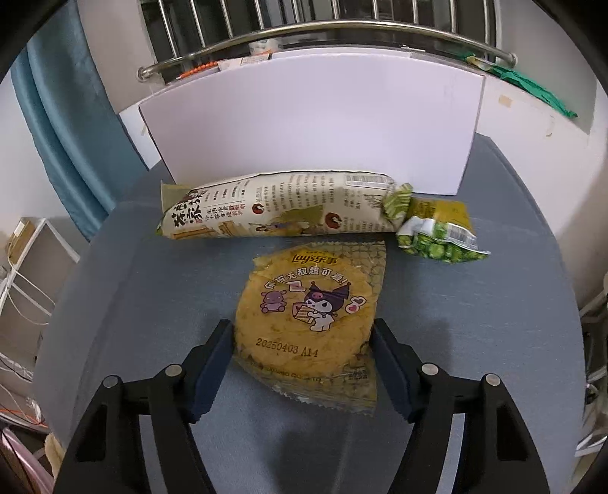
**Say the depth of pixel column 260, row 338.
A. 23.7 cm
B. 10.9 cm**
B

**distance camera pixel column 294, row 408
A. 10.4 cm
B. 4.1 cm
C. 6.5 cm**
A

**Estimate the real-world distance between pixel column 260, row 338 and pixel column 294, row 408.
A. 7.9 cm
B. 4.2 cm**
B

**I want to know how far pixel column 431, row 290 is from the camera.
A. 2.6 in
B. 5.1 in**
B

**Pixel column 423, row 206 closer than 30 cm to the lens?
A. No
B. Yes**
B

